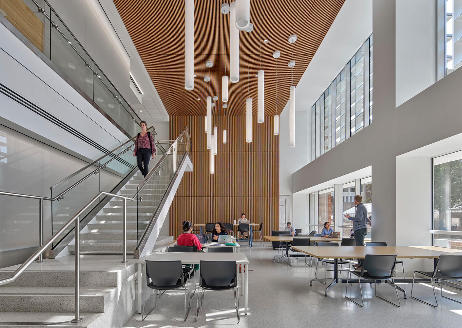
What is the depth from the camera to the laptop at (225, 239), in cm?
703.5
